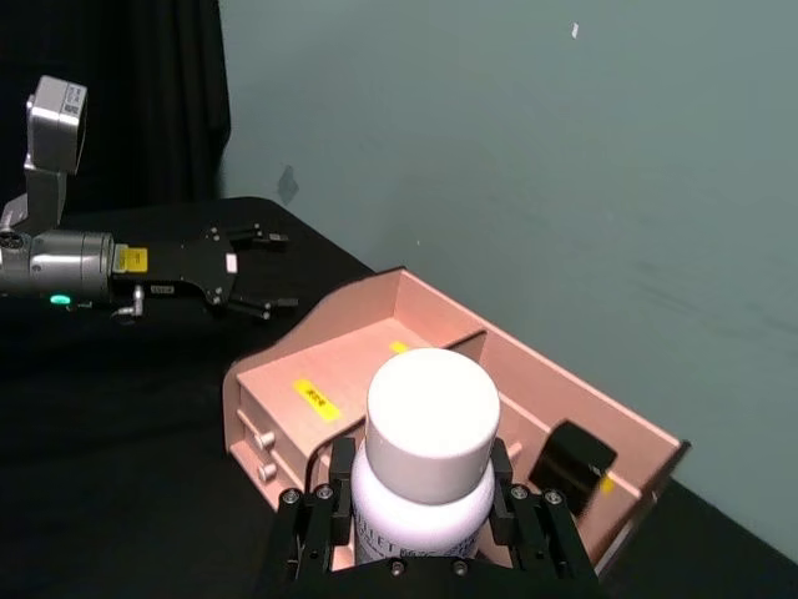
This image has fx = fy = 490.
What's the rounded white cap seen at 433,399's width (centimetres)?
~3.1 centimetres
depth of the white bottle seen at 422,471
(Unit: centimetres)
~11.6 centimetres
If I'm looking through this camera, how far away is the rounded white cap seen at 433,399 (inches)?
~4.9 inches
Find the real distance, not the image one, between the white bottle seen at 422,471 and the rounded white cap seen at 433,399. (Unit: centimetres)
~1.8 centimetres
